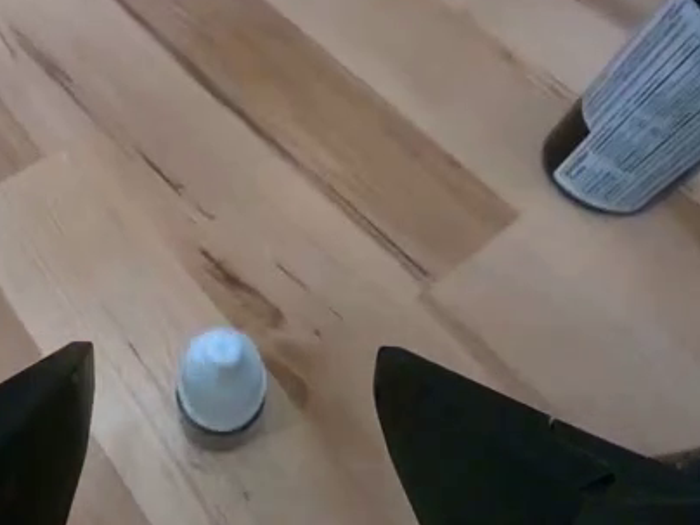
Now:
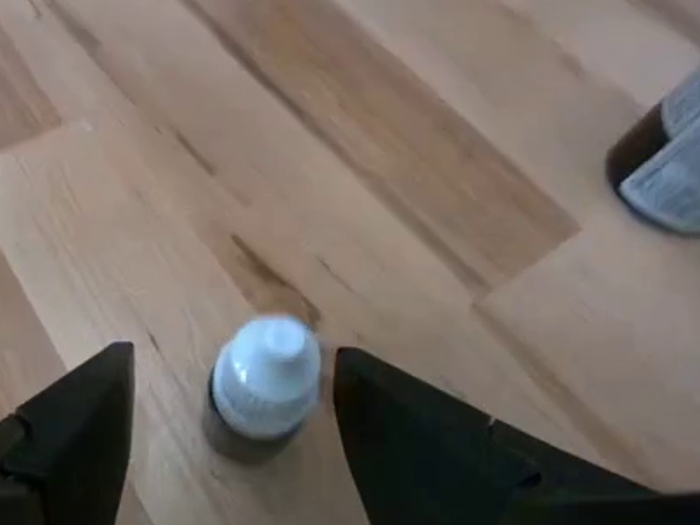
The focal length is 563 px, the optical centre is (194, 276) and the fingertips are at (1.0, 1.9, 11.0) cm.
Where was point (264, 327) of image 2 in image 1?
[209, 342]
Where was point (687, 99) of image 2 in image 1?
[598, 95]
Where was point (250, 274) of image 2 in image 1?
[217, 282]
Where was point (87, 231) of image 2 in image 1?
[69, 253]
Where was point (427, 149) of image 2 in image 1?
[375, 153]
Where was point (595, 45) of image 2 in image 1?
[528, 35]
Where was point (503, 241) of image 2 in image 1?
[446, 234]
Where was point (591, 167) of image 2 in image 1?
[529, 156]
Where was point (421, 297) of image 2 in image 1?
[373, 291]
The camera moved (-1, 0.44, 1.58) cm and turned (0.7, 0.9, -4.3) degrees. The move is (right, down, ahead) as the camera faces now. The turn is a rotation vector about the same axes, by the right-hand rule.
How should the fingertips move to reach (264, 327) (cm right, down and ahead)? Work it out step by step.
In image 1: (209, 342)
Lens distortion: small
With the camera's turn undone = (209, 342) rotated by (-0.7, -0.9, 4.3) degrees = (195, 350)
Parallax in x = 195 - 264 = -69 px
Pixels from centre = 195 - 194 = 1 px
Depth = (focal length * move right - pixels from centre * move ahead) / parallax = (563 * (-1) - 1 * 1.58) / (-69) = (-563 - 1.58) / (-69) = -564.58 / (-69) = 8.2 cm
Right of the camera = (x - centre x) * depth / focal length = (264 - 194) * 8.2 / 563 = 1.0 cm
Down from the camera = (y - centre y) * depth / focal length = (327 - 276) * 8.2 / 563 = 0.7 cm
From the fingertips = (right, down, depth) - fingertips = (1.0, 0.7, 8.2) - (1.0, 1.9, 11.0) = (0.0, -1.2, -2.8) cm
Between the fingers? no
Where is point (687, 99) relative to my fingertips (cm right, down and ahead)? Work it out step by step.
In image 1: (598, 95)
Lens distortion: small
With the camera's turn undone = (598, 95) rotated by (-0.7, -0.9, 4.3) degrees = (595, 134)
Parallax in x = 595 - 687 = -92 px
Pixels from centre = 595 - 194 = 401 px
Depth = (focal length * move right - pixels from centre * move ahead) / parallax = (563 * (-1) - 401 * 1.58) / (-92) = (-563 - 633.58) / (-92) = -1196.58 / (-92) = 13.0 cm
Right of the camera ≈ 11.5 cm
Down from the camera ≈ -4.2 cm
From the fingertips = (right, down, depth) - fingertips = (11.5, -4.2, 13.0) - (1.0, 1.9, 11.0) = (10.5, -6.1, 2.0) cm
Between the fingers? no
